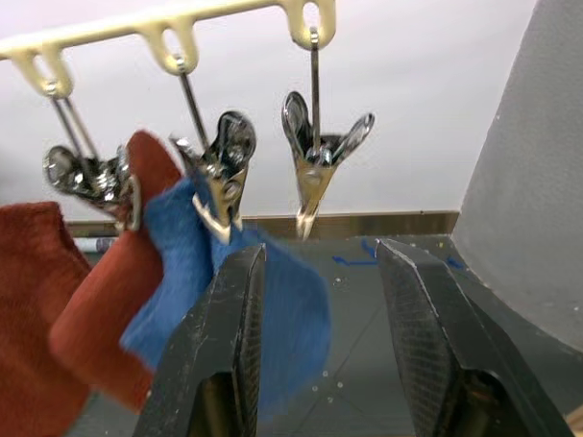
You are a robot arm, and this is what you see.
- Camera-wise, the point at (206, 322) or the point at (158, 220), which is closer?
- The point at (206, 322).
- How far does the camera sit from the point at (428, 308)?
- 71mm.
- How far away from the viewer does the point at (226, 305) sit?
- 72mm.
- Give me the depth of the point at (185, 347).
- 65mm.
